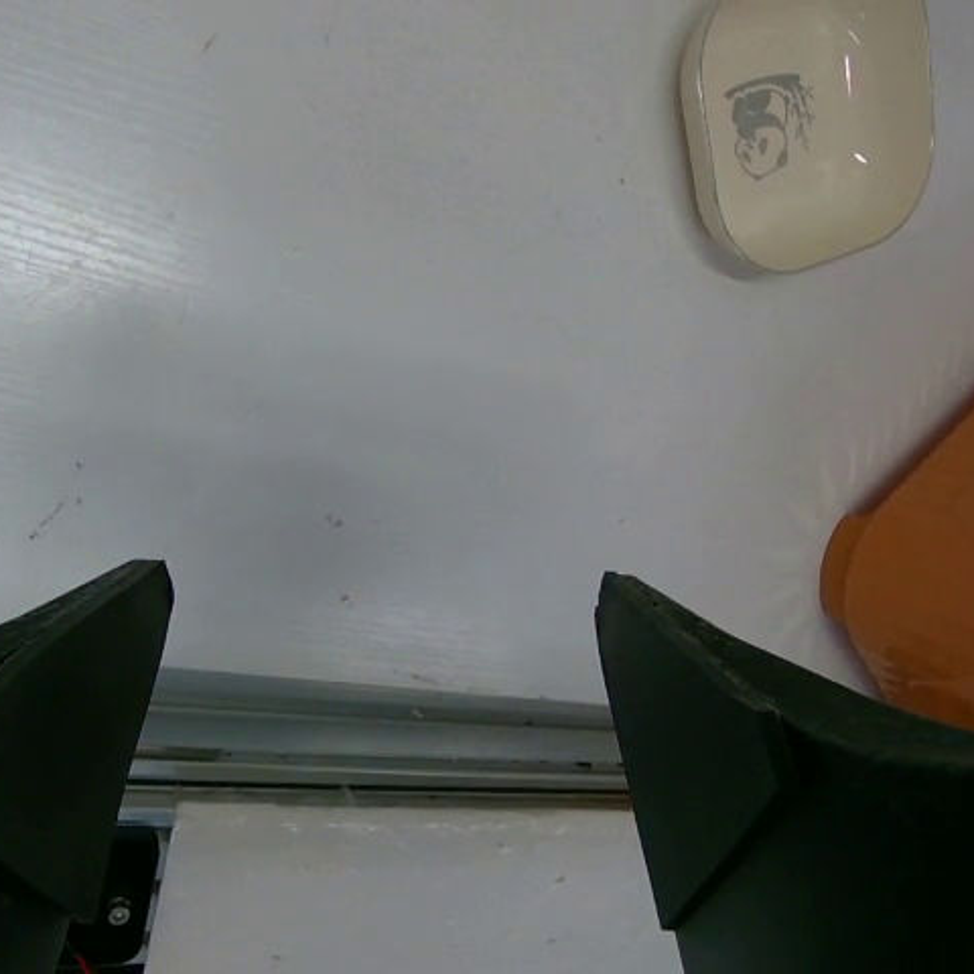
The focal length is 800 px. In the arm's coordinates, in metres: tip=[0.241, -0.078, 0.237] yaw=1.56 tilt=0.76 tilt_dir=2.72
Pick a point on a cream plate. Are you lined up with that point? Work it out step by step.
Cream plate: pixel (804, 92)
Going straight down, the gripper lands at: (217, 438)
Gap right in the image ~ 0.314 m
Gap up in the image ~ 0.175 m
Image right, in the arm's axes = (cos(yaw), sin(yaw)) = (cos(1.56), sin(1.56)) = (0.011, 1.000)
Image up, in the arm's axes = (-sin(yaw), cos(yaw)) = (-1.000, 0.011)
Move = gap right * image right + gap up * image up = 0.314 * (0.011, 1.000) + 0.175 * (-1.000, 0.011) = (-0.172, 0.316) m
Goal = tip + move = (0.241, -0.078) + (-0.172, 0.316) = (0.069, 0.238) m
Length of the move = sqrt((-0.172)**2 + 0.316**2) = 0.360 m
Lined up (within 0.02 m)? 0.360 >= 0.02, so no
